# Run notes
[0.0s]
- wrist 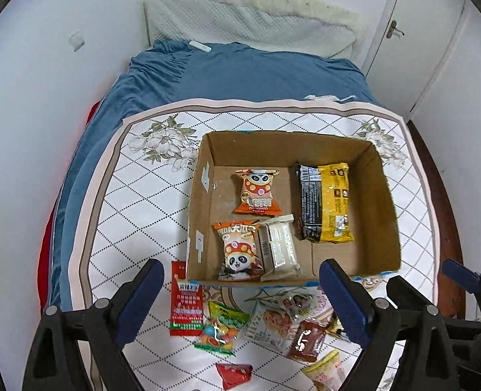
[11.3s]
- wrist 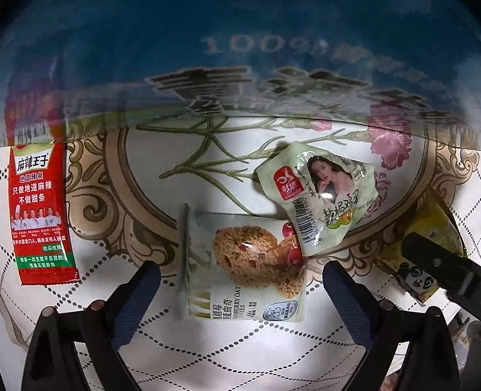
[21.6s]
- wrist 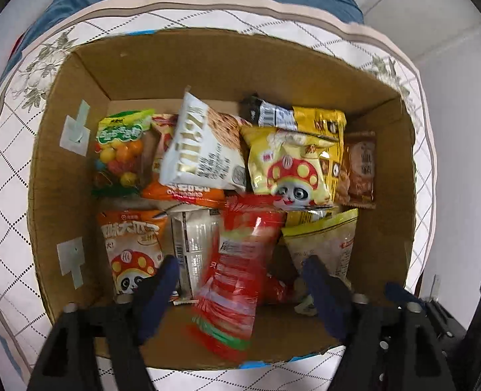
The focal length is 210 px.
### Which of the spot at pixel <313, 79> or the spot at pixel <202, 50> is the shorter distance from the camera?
spot at pixel <202, 50>

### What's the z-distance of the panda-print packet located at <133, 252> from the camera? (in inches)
6.7

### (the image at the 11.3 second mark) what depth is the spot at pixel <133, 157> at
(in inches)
4.4

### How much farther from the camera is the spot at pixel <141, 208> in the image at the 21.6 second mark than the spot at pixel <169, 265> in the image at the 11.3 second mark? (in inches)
3.2

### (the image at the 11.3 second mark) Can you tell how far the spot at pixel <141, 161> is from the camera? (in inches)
4.4

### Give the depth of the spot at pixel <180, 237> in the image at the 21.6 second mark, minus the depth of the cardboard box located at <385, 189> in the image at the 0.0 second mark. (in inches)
-4.8

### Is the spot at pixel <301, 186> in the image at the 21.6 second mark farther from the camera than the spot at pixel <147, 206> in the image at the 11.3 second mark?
yes

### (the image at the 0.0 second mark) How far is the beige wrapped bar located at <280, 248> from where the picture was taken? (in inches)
13.4

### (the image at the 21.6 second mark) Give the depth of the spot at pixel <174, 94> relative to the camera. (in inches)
8.0

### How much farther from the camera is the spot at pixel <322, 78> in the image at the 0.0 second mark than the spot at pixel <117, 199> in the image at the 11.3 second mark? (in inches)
34.7

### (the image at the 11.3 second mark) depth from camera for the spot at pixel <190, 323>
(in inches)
4.6

